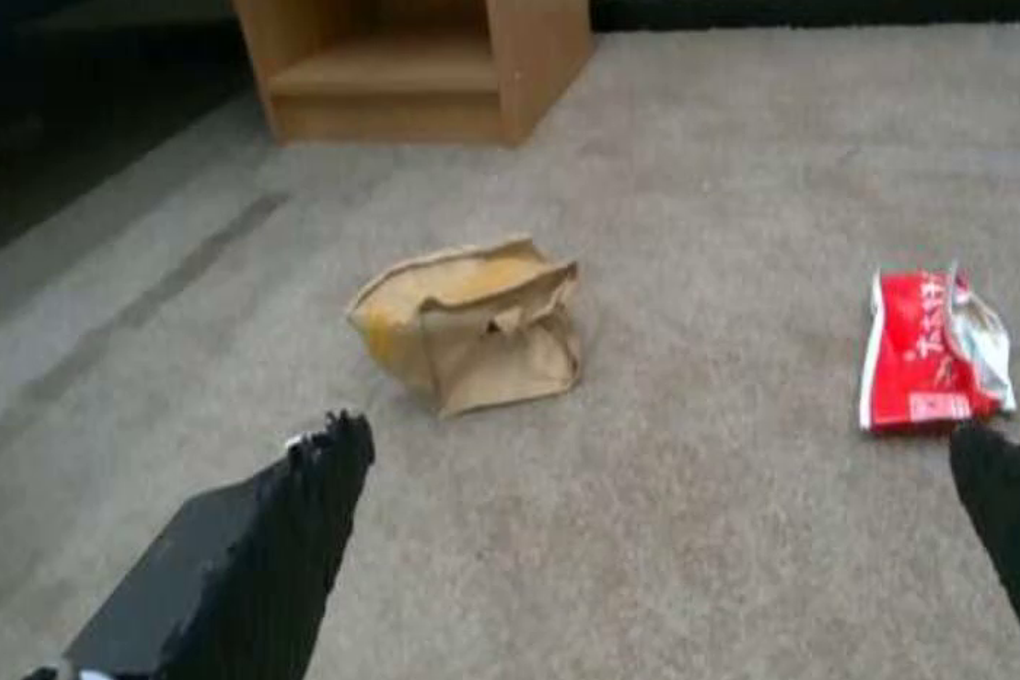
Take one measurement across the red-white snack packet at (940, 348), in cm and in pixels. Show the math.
Physical span ~ 10.3 cm
Edges: (865, 352), (1010, 346)
Span in the image = sqrt((1010 - 865)**2 + (352 - 346)**2) = 145 px
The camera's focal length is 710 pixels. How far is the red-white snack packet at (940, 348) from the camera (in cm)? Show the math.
Depth = focal length * physical span / span in the image = 710 * 10.3 / 145 = 50.4 cm
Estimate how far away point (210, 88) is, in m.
1.30
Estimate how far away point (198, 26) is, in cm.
142.2
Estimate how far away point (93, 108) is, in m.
1.31
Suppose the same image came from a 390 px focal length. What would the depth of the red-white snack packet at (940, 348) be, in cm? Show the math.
Depth = focal length * physical span / span in the image = 390 * 10.3 / 145 = 27.7 cm
